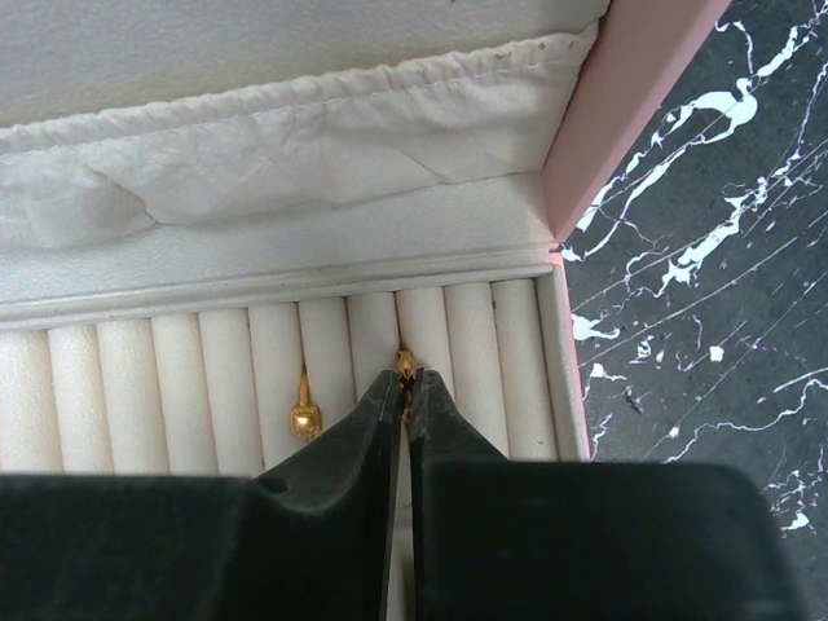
Prompt: How far to the side of the end effector does the gold stud near (x=303, y=413) lie? Reply in plain English.
Response: Just about 2.8cm left.

